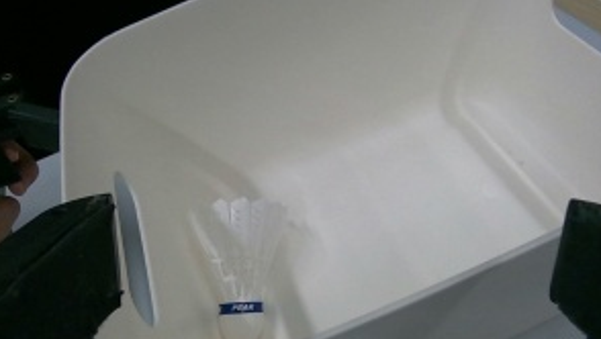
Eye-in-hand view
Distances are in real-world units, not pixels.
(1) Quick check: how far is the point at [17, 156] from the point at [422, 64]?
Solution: 261 mm
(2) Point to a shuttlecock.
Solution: [240, 260]
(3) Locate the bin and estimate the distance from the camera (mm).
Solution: [430, 319], 134 mm
